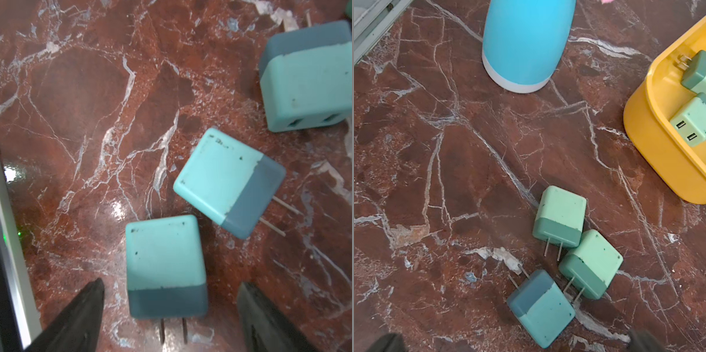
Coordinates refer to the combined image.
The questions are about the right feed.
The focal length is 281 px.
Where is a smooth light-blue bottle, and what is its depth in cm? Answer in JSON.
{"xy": [527, 12], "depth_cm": 22.9}
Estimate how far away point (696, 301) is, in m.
0.29
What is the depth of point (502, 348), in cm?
24.3
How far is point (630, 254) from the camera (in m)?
0.29
